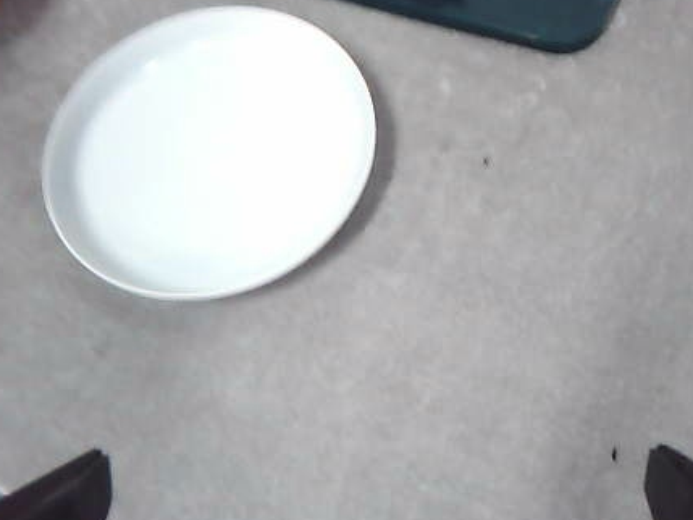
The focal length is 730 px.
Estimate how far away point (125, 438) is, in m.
0.36
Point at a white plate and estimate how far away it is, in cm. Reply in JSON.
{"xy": [209, 157], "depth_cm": 41.5}
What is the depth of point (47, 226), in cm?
41.5
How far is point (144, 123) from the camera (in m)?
0.43
